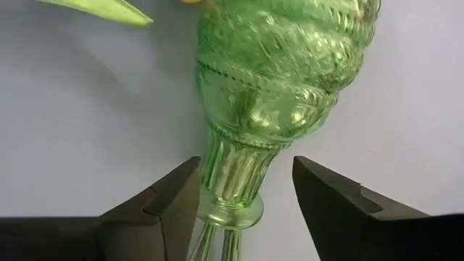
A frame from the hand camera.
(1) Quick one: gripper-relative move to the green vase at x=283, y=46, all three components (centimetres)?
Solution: 0.9 cm to the right, 5.3 cm up and 0.4 cm back
